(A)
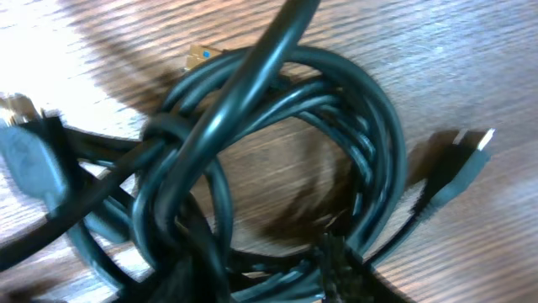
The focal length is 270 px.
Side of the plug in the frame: right.
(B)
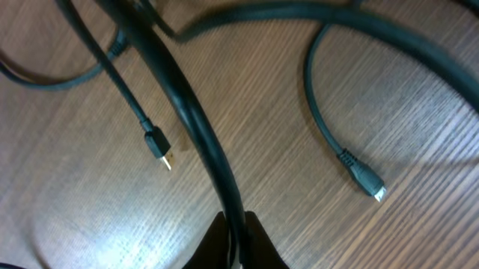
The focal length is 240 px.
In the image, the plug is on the right.
